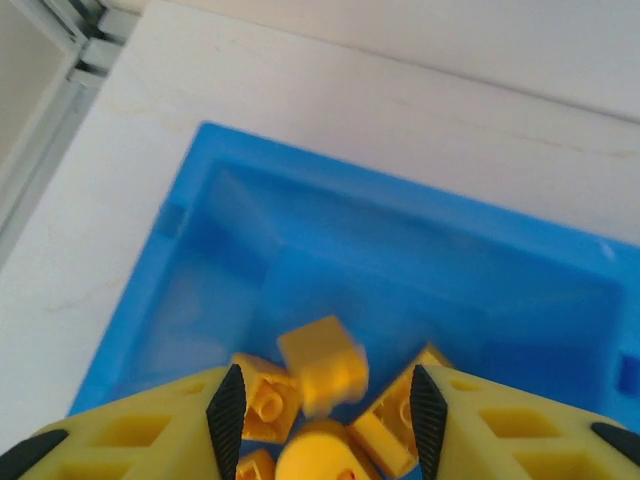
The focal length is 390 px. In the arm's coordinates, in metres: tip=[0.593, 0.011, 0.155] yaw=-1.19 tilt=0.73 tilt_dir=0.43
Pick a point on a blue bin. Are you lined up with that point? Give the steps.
Blue bin: pixel (200, 250)
Going straight down, the gripper lands at: (336, 370)
Gap right in the picture ≈ -0.047 m
Gap up in the picture ≈ 0.044 m
Picture right, in the arm's axes = (cos(yaw), sin(yaw)) = (cos(-1.19), sin(-1.19)) = (0.372, -0.928)
Picture up, in the arm's axes = (-sin(yaw), cos(yaw)) = (0.928, 0.372)
Move = gap right * picture right + gap up * picture up = -0.047 * (0.372, -0.928) + 0.044 * (0.928, 0.372) = (0.023, 0.060) m
New position = tip + move = (0.593, 0.011) + (0.023, 0.060) = (0.616, 0.071) m
Distance to move = sqrt(0.023^2 + 0.060^2) = 0.064 m
Lined up (within 0.02 m)? 0.064 >= 0.02, so no
